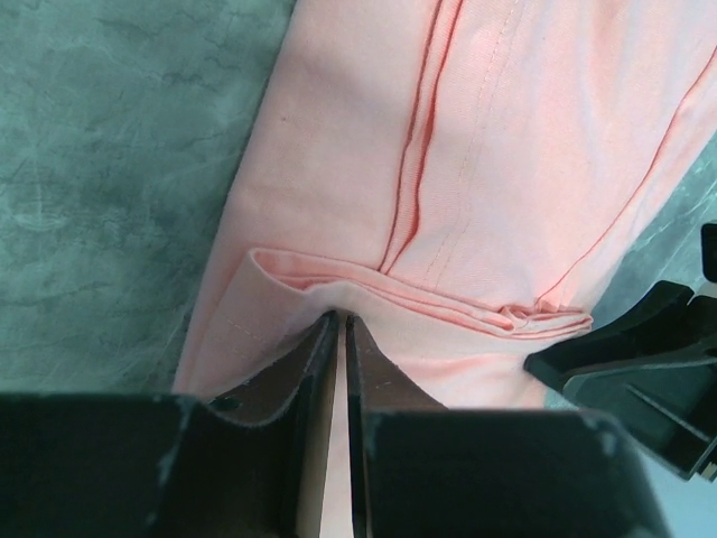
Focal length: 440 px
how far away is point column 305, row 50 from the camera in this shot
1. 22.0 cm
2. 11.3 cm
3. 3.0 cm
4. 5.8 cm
2.
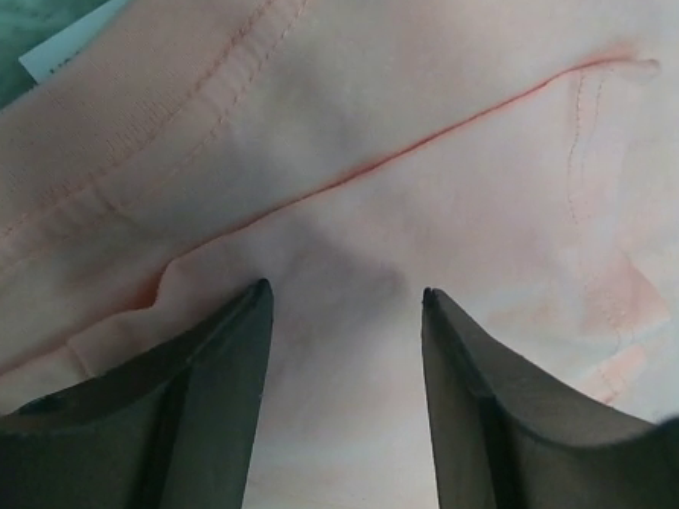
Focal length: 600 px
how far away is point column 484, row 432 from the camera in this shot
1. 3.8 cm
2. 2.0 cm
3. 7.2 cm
3.
